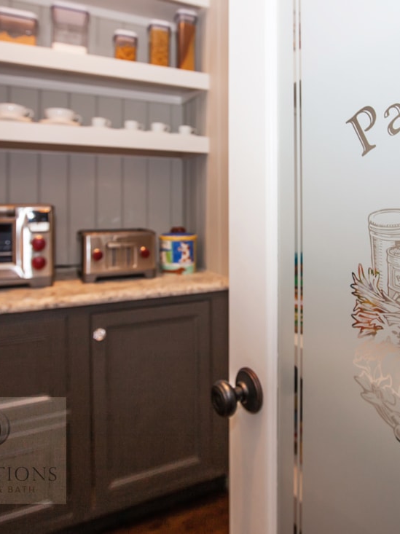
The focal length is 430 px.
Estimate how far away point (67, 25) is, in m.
1.800
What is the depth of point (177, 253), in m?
2.043
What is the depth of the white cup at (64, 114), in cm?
173.8
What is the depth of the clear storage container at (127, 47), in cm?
192.9
